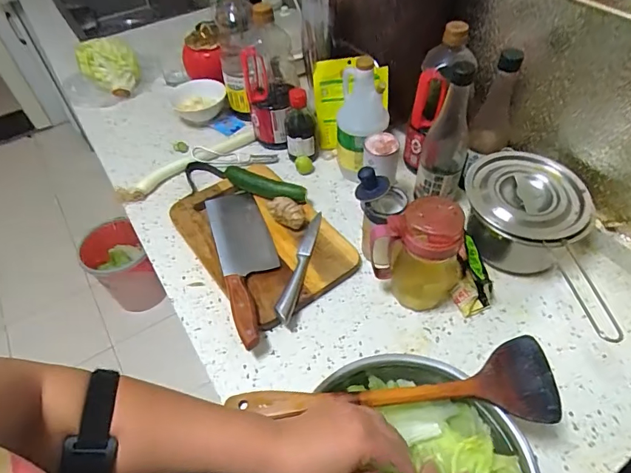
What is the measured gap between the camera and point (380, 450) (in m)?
0.357

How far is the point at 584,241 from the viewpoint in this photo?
2.168 feet

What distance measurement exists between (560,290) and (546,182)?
15.9 centimetres

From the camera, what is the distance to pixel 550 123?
654 mm

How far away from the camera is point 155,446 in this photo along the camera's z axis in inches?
13.10

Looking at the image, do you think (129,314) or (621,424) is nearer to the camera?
(621,424)

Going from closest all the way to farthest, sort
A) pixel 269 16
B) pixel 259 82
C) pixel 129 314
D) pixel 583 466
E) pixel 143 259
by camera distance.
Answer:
pixel 583 466
pixel 269 16
pixel 259 82
pixel 143 259
pixel 129 314

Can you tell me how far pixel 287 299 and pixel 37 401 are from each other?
330mm

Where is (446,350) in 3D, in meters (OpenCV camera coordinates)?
(0.177, 0.155, 0.575)

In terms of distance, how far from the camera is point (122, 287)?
4.585ft

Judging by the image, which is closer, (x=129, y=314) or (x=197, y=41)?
(x=197, y=41)

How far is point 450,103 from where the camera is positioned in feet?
2.002

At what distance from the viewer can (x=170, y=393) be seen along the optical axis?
368mm

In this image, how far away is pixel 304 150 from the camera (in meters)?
0.813

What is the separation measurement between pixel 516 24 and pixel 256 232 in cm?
50.3

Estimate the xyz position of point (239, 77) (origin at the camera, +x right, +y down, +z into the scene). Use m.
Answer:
(-0.158, -0.328, 0.880)

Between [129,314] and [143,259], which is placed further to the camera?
[129,314]

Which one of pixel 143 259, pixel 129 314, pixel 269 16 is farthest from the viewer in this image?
pixel 129 314

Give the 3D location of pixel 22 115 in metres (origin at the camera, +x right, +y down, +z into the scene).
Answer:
(-1.464, -0.605, 2.125)

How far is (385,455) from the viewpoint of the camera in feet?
1.183

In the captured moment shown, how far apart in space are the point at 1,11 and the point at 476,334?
6.574ft

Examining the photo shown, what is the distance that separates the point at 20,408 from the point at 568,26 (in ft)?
2.397

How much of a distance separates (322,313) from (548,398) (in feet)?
0.978
